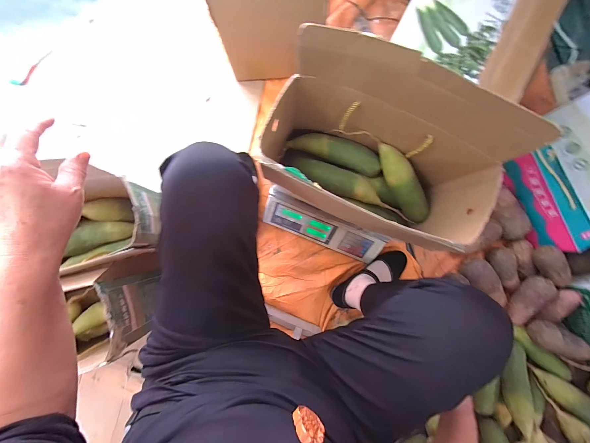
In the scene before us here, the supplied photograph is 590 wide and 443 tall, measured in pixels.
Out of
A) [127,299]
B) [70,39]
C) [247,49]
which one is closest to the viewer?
[127,299]

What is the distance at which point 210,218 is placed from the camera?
30.4 centimetres

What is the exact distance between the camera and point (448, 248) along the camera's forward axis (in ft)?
1.288

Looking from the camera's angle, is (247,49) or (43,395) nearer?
(43,395)

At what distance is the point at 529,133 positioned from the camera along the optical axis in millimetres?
317

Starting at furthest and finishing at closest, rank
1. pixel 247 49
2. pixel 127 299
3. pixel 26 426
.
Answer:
pixel 247 49 > pixel 127 299 > pixel 26 426

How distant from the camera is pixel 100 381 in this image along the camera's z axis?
69.0 cm

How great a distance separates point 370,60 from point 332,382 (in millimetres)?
455

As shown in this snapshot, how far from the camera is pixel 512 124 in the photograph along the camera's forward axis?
32.2 centimetres

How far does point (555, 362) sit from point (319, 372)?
72.0 centimetres

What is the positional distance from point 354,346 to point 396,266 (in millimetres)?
418

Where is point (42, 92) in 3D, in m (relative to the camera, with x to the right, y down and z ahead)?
(-0.769, -0.392, 0.763)

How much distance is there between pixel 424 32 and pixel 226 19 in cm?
42.2

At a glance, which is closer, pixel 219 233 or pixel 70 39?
pixel 219 233

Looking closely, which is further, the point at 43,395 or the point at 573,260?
the point at 573,260

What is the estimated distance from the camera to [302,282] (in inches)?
28.04

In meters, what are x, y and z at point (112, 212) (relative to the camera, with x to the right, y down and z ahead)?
(-0.425, -0.021, 0.585)

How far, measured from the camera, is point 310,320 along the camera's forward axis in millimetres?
715

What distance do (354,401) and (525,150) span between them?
0.424 meters

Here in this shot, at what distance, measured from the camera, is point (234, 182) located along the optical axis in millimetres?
315

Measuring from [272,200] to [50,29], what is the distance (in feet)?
2.779

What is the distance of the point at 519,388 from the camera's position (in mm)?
638

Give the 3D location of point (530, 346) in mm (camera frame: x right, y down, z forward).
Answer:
(635, 335, 675)
